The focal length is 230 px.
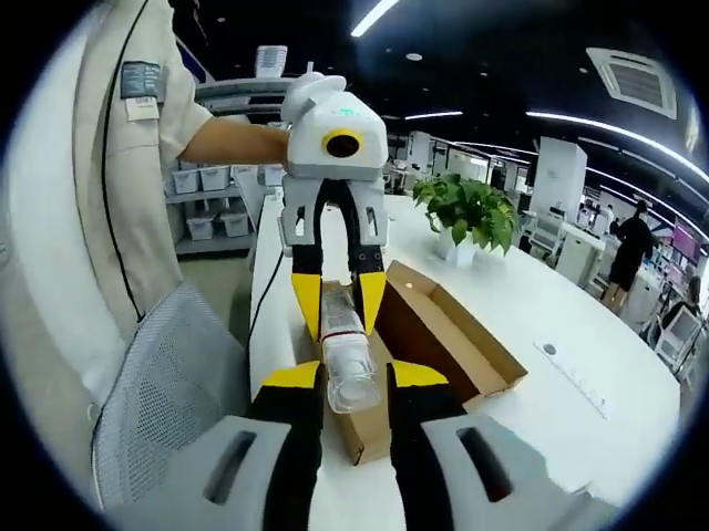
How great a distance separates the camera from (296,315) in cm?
45.5

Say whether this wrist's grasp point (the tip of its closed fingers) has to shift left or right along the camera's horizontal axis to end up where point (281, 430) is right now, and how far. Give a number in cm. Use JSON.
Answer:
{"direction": "left", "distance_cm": 3.2}

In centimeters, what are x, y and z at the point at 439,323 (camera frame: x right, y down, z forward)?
(14.8, 10.9, 38.3)

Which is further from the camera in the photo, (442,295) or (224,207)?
(224,207)

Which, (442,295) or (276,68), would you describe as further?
(276,68)

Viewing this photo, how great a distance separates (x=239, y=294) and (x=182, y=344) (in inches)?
67.89

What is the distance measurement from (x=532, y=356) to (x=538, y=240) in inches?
118.90

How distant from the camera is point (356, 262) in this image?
0.175 metres

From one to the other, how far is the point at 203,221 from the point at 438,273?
97.37 inches

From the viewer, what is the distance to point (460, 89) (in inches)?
119.95

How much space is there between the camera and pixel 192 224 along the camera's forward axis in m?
2.132

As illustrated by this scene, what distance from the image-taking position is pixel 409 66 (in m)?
2.649

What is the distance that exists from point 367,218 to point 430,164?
660.2 centimetres

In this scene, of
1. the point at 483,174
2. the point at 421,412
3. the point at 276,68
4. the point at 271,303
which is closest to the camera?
the point at 421,412

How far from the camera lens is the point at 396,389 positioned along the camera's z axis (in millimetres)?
80

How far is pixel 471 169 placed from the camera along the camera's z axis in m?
5.297

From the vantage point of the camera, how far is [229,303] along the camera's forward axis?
164.5 cm

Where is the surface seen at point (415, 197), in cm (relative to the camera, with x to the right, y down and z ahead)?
(20.3, -21.4, 73.9)

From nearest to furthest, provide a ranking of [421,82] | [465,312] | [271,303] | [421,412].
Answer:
[421,412] < [465,312] < [271,303] < [421,82]

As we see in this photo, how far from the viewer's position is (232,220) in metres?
2.262

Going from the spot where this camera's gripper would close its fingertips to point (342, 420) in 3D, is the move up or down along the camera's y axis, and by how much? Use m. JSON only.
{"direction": "down", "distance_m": 0.130}

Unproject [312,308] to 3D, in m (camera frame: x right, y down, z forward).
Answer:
(-0.029, 0.032, 0.158)

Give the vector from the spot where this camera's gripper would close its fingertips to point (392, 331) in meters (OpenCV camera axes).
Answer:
(0.056, 0.070, 0.276)

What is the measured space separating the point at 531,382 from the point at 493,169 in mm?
6303

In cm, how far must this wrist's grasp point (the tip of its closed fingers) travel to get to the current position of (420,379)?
4.7

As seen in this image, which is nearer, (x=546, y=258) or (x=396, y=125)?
(x=546, y=258)

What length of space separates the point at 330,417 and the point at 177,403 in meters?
0.199
